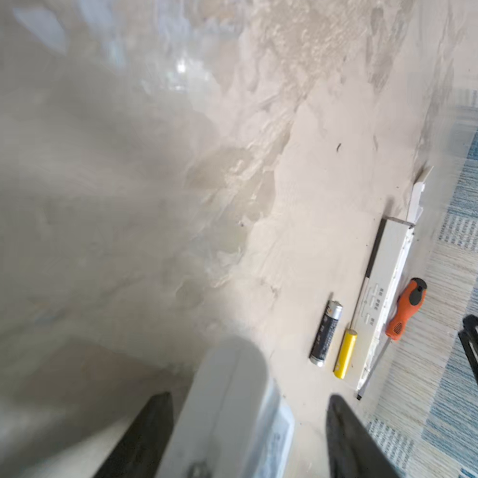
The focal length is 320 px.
Question: If the gripper must move away from the dark battery at (334, 308), should it shift right or left in this view?
Answer: left

Question: Which thirds line could the dark battery at (334, 308) reach without crossing the centre of the frame: right or left?
Answer: right

